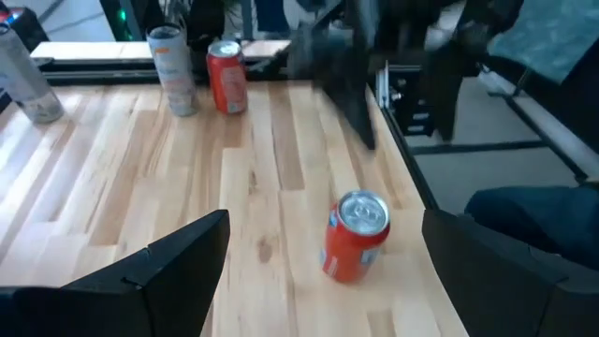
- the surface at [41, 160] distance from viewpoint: 49.0 cm.
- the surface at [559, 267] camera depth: 6.4 cm.
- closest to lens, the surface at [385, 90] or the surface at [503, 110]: The surface at [385, 90].
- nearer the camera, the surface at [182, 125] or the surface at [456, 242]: The surface at [456, 242].
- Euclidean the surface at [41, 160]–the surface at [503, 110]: 250.5 cm.
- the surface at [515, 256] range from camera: 6.9 cm.
